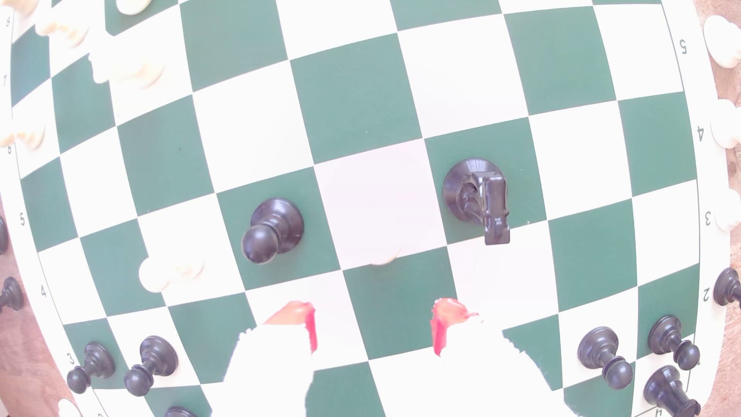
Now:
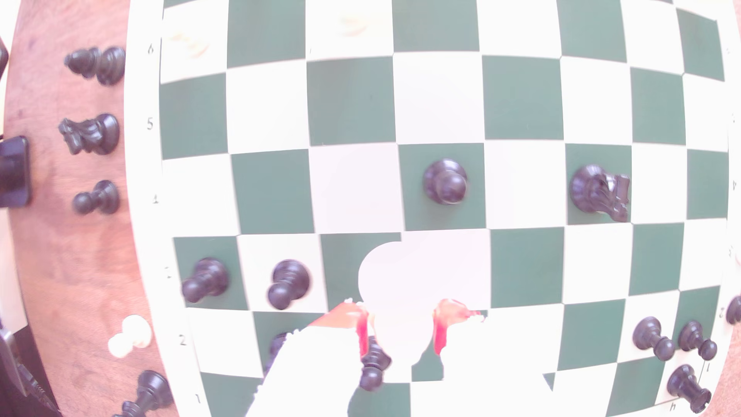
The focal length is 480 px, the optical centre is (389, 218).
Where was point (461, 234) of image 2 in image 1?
[315, 281]
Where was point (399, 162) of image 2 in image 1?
[222, 214]
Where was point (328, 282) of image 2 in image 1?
[196, 353]
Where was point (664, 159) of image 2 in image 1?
[581, 124]
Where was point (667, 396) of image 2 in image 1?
[646, 406]
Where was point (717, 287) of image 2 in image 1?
[695, 267]
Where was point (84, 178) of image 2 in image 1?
out of view
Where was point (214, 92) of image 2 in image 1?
[56, 179]
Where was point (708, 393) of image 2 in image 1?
[694, 405]
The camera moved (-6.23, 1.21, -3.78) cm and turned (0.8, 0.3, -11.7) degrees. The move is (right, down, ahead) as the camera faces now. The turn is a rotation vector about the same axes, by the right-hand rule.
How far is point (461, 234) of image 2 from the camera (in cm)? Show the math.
Same point in image 1: (315, 281)
Lens distortion: small
Corrected for the turn = (315, 281) rotated by (-0.8, -0.3, 11.7) degrees = (300, 271)
Disparity in x = 300 - 461 = -161 px
Pixels from centre = 300 - 389 = -89 px
Depth = (focal length × move right - pixels from centre × move ahead) / disparity = (480 × (-6.23) - (-89) × (-3.78)) / (-161) = (-2990.4 - 336.42) / (-161) = -3326.82 / (-161) = 20.7 cm
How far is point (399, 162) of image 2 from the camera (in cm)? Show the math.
Same point in image 1: (222, 214)
Lens distortion: too large to triangulate
Depth ≈ 19.9 cm
